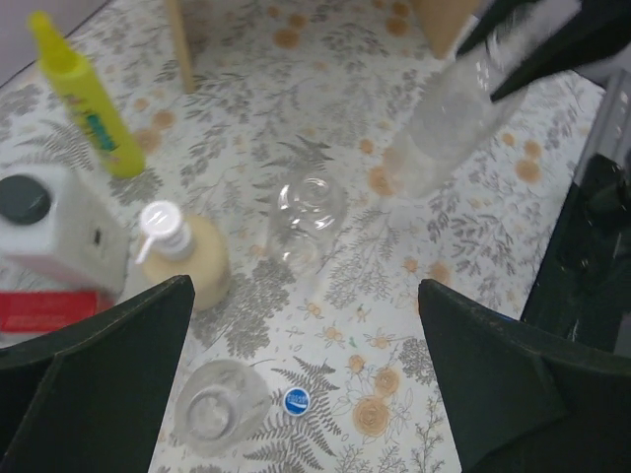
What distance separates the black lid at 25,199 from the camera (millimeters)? 268
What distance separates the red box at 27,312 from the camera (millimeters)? 363
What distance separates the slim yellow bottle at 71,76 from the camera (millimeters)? 320
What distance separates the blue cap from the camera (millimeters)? 402
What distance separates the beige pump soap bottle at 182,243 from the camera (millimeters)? 299
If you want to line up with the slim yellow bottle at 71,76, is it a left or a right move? left
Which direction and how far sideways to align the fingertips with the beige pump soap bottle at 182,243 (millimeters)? left: 96
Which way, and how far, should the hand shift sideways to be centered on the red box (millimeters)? left: 266
